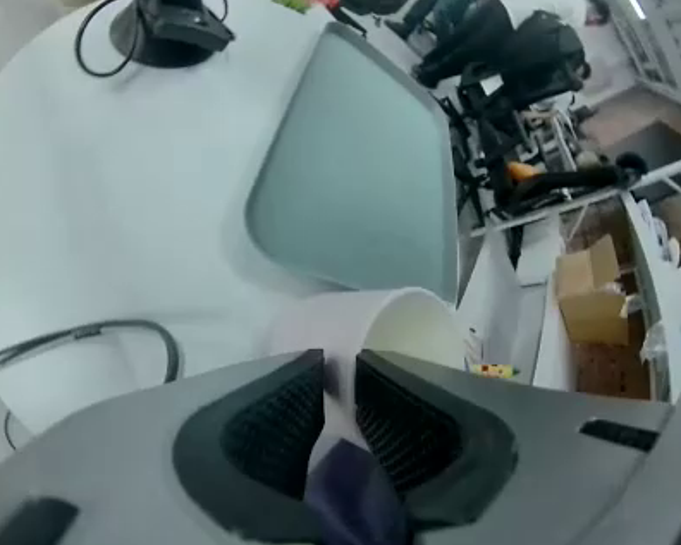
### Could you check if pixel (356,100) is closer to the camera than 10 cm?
No

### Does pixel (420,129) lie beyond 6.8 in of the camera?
Yes

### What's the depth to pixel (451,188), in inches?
12.7

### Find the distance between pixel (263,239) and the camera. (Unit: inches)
7.0

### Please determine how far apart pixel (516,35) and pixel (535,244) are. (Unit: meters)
1.695

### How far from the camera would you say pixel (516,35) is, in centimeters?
90.2

